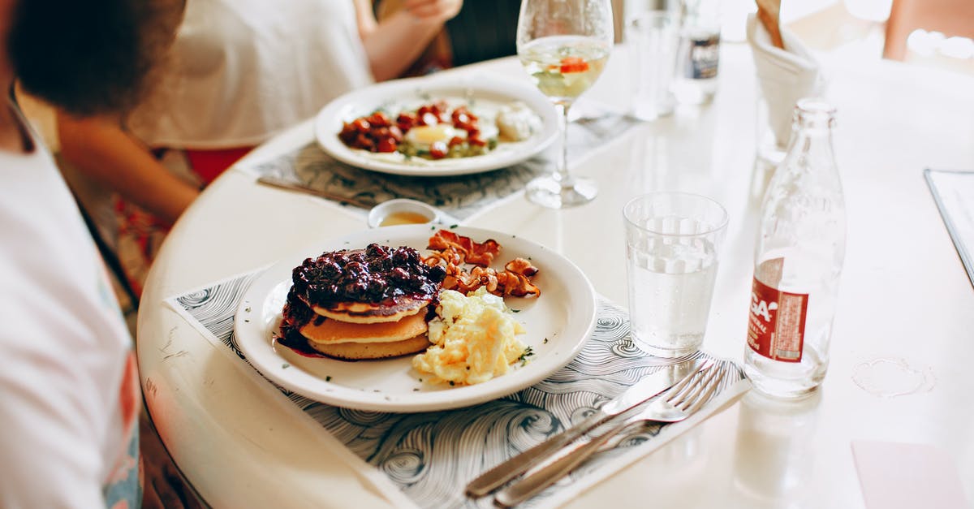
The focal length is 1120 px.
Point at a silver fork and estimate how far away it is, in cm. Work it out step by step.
Location: (653, 411)
Opposite edges: (493, 503), (724, 373)
Span in the image = √((724 − 493)² + (503 − 373)²) = 265 px
Physical span ≈ 18.1 cm
Distance from the camera = focal length × physical span ÷ span in the image = 1120 × 18.1 ÷ 265 = 76.5 cm
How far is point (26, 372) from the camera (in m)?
0.604
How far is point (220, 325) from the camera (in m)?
0.889
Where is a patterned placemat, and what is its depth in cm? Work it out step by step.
Location: (478, 427)
Opposite edges: (166, 302), (731, 400)
Span in the image = √((731 − 166)² + (400 − 302)²) = 573 px
Physical span ≈ 39.3 cm
Distance from the camera = focal length × physical span ÷ span in the image = 1120 × 39.3 ÷ 573 = 76.8 cm
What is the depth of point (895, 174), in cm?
112.5
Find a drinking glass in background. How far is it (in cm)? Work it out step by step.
Location: (671, 268)
Opposite edges: (665, 356), (675, 192)
Span in the image = √((675 − 665)² + (356 − 192)²) = 164 px
Physical span ≈ 12.2 cm
Distance from the camera = focal length × physical span ÷ span in the image = 1120 × 12.2 ÷ 164 = 83.3 cm
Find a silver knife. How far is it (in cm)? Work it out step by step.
Location: (585, 424)
Opposite edges: (468, 494), (700, 356)
Span in the image = √((700 − 468)² + (494 − 356)²) = 270 px
Physical span ≈ 18.2 cm
Distance from the camera = focal length × physical span ÷ span in the image = 1120 × 18.2 ÷ 270 = 75.5 cm
